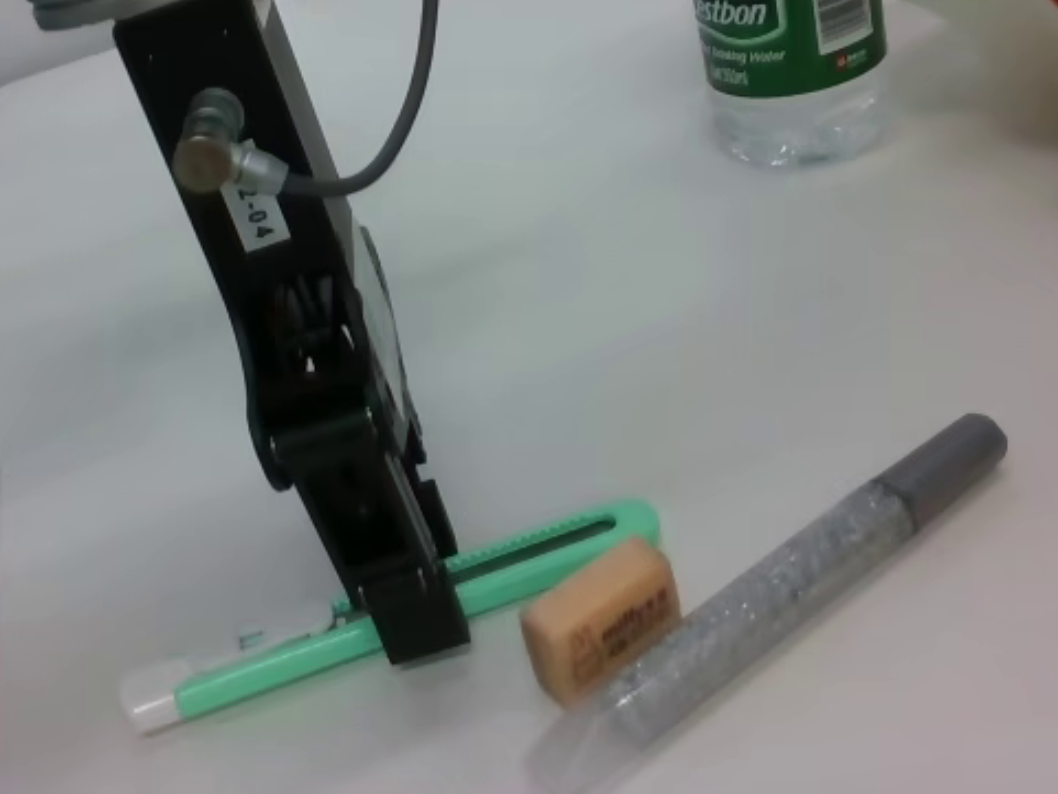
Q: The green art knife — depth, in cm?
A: about 30.6 cm
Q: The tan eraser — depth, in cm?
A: about 26.8 cm
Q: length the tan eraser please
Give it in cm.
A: about 3.4 cm
